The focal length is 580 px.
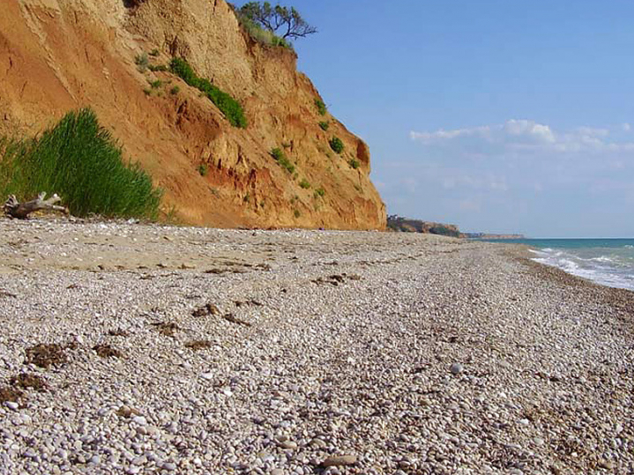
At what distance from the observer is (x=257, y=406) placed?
12.9 feet

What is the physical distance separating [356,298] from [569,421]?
15.5 feet

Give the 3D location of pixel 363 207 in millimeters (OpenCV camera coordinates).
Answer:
(3358, -2148, 41119)

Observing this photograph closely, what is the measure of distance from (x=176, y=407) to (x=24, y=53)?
20352 mm

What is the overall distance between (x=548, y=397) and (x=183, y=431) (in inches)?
113

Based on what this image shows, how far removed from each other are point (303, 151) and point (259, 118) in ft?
14.7

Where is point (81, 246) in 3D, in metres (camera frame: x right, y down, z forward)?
(-4.36, 0.16, 10.84)

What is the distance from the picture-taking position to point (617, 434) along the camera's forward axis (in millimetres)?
3928

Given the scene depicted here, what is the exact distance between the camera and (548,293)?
37.4ft

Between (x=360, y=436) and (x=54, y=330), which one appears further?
(x=54, y=330)

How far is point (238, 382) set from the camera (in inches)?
173

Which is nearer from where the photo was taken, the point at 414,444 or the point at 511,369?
the point at 414,444

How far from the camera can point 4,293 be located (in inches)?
252

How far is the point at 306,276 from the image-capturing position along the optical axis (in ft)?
33.8

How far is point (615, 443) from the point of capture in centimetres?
376

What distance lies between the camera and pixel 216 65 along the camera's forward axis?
107 feet

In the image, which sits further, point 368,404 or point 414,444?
point 368,404

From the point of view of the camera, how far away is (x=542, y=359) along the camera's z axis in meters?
5.70

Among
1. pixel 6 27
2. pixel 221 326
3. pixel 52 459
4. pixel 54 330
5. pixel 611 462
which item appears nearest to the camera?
pixel 52 459

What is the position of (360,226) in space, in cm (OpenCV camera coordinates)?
(306, -81, 4047)

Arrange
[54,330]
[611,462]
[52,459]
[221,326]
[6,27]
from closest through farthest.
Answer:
[52,459] → [611,462] → [54,330] → [221,326] → [6,27]

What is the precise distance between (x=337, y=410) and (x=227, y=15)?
33017 millimetres

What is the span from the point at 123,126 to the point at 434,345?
20.7 m
